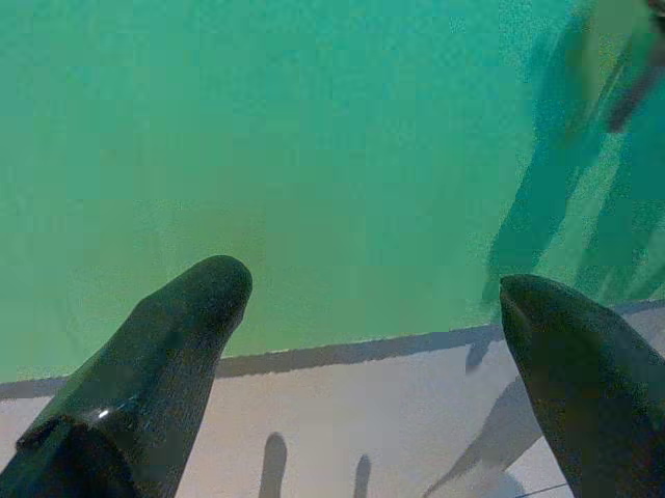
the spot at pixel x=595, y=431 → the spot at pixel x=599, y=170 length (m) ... 0.174
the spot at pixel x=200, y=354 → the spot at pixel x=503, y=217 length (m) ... 0.176
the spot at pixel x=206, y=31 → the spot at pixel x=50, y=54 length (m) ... 0.041
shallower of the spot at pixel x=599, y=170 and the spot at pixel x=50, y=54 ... spot at pixel x=50, y=54
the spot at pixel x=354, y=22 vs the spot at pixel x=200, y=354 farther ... spot at pixel x=354, y=22
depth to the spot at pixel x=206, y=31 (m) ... 0.118
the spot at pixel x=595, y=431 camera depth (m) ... 0.068
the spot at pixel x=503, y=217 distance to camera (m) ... 0.209
